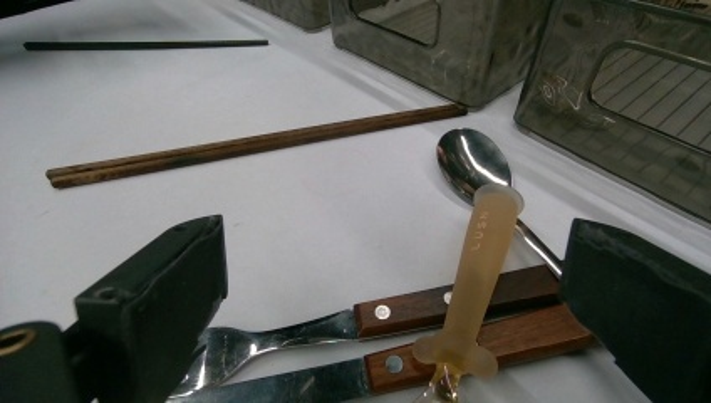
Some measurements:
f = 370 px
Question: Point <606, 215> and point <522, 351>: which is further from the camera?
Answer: point <606, 215>

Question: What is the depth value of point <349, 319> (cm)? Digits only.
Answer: 13.8

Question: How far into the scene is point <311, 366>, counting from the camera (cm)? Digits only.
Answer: 13.0

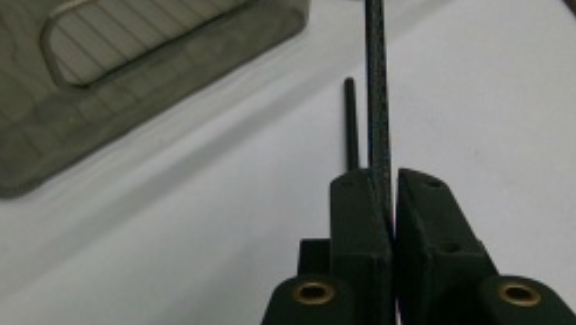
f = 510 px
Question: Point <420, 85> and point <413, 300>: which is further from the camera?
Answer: point <420, 85>

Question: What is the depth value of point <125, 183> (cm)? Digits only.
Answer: 18.9

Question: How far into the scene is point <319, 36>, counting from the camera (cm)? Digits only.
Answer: 24.1

